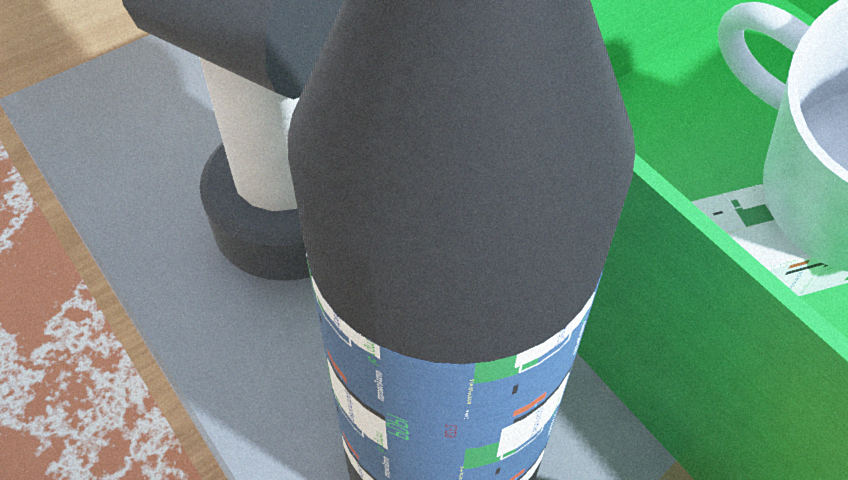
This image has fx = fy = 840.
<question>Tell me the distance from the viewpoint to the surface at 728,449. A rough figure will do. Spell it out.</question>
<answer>Twelve inches.</answer>
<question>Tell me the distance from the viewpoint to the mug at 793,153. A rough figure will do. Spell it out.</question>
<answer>Twelve inches.</answer>
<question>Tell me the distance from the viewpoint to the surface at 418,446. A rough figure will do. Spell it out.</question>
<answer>Nine inches.</answer>
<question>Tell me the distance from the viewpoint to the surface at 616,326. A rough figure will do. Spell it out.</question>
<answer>Thirteen inches.</answer>
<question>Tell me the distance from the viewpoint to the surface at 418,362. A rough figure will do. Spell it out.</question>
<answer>Eight inches.</answer>
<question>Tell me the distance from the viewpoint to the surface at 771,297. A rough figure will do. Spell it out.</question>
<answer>Nine inches.</answer>
